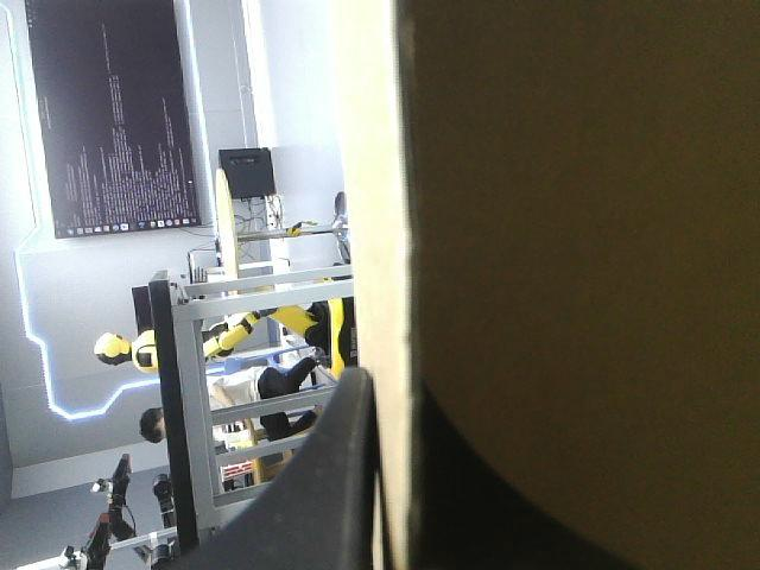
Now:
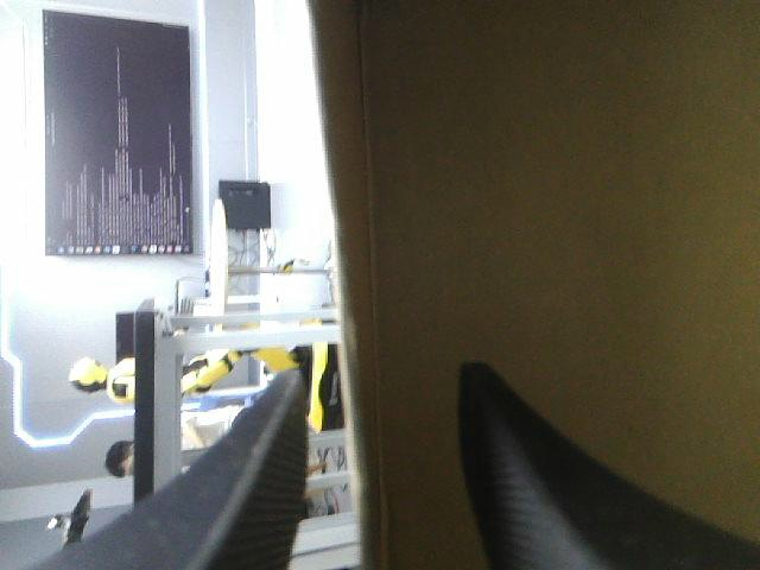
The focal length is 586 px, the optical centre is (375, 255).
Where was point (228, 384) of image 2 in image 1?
[250, 345]
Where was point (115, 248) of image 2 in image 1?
[124, 226]
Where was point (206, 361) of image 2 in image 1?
[225, 326]
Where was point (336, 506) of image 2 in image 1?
hidden
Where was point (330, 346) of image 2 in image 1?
[346, 300]
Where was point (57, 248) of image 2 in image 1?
[66, 230]
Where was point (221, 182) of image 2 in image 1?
[221, 152]
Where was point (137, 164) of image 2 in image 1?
[135, 141]
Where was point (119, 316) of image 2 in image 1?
[135, 290]
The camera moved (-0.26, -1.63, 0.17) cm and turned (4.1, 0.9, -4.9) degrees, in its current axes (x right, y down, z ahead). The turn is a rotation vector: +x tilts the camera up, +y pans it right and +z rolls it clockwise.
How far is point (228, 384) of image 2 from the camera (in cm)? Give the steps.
In image 1: (250, 345)
Lens distortion: small
With the camera's turn undone = (250, 345) rotated by (-4.1, -0.9, 4.9) degrees = (229, 377)
Parallax in y = 377 - 384 = -7 px, too small to triangulate
Depth ≈ 506.6 cm
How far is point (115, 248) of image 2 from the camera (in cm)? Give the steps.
In image 1: (124, 226)
Lens distortion: small
With the camera's turn undone = (124, 226) rotated by (-4.1, -0.9, 4.9) degrees = (115, 246)
Parallax in y = 246 - 248 = -2 px, too small to triangulate
Depth ≈ 541.9 cm
